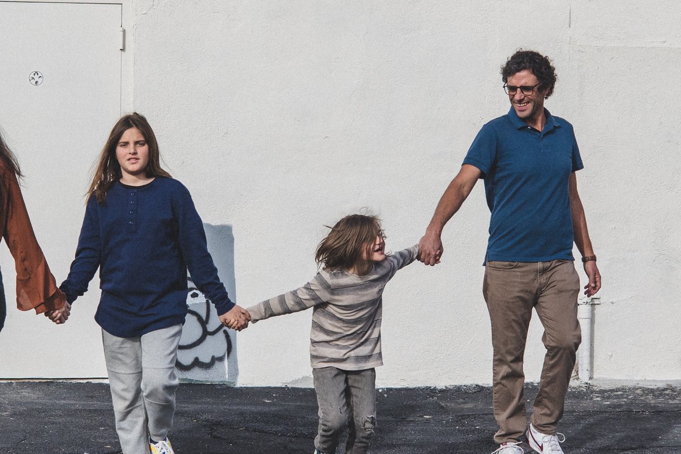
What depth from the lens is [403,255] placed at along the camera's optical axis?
18.1 feet

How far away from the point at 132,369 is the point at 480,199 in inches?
132

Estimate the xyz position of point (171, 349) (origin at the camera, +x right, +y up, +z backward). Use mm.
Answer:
(-709, -515, -5304)

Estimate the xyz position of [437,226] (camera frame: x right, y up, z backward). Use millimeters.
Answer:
(427, 3, -5659)

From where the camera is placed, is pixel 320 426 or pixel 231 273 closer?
pixel 320 426

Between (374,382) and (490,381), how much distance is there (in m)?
3.01

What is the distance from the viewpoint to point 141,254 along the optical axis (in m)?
5.28

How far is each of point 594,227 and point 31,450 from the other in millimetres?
3895

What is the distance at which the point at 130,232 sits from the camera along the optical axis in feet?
17.4

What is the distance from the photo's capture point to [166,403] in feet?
17.5

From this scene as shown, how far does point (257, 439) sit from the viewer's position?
6.61 metres

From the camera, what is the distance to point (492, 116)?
809 centimetres

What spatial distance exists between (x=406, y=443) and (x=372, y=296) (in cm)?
151

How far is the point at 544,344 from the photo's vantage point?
617 centimetres

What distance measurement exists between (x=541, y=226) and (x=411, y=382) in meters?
2.52

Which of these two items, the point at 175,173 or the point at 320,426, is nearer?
the point at 320,426

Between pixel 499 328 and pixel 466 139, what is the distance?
2.37 meters

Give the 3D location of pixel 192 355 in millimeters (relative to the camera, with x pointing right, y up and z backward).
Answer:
(-931, -804, -7961)

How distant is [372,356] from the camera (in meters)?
5.40

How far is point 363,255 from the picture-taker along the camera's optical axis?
5.29 m
